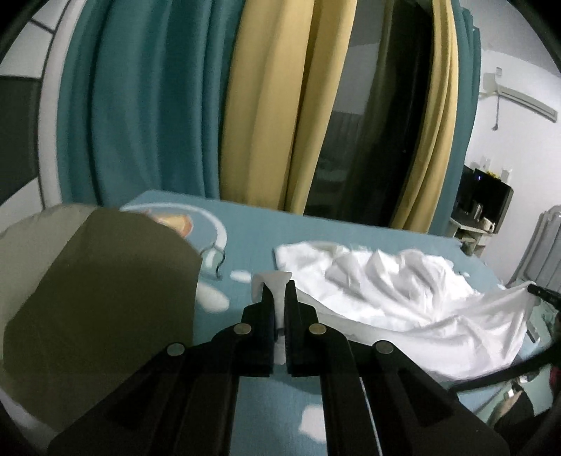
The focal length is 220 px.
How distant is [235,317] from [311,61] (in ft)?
2.102

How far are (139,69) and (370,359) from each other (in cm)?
58.5

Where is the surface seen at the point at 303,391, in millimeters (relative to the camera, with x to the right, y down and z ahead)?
(26, 171, 180)

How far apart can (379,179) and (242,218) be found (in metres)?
1.015

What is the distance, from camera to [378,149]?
1.157 metres

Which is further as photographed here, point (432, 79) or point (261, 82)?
point (432, 79)

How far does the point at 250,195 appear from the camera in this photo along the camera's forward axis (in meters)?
0.614

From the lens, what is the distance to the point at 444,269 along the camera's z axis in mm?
421

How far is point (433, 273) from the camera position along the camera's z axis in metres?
0.404

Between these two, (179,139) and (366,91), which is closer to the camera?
(179,139)

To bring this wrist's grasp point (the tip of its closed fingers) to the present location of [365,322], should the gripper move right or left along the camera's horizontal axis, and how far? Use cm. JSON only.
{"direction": "right", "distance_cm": 13.1}

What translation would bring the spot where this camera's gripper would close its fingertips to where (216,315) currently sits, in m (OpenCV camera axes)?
(-0.080, 0.076, 0.127)

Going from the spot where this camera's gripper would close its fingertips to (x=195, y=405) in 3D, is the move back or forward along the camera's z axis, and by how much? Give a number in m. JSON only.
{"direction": "back", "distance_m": 0.090}

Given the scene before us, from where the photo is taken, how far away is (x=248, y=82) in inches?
18.05

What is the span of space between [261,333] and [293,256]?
1.091 ft

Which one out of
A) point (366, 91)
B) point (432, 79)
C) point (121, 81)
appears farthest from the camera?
point (366, 91)

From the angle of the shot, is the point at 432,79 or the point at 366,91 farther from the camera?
the point at 366,91

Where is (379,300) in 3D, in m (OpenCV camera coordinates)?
(0.174, 0.123, 0.332)

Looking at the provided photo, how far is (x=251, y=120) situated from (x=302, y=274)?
15.93 inches

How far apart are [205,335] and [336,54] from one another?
66.4cm

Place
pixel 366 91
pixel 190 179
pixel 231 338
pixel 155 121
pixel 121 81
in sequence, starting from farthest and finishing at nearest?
1. pixel 366 91
2. pixel 190 179
3. pixel 155 121
4. pixel 121 81
5. pixel 231 338

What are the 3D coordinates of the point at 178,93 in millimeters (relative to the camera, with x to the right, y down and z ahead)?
(-236, -322, 396)

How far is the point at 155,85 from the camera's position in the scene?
1.203 feet

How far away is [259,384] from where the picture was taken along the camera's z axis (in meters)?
0.181

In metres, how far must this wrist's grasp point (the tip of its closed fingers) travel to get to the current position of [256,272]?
0.231

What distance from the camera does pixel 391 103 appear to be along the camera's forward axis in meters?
1.017

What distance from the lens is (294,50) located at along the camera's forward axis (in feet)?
1.372
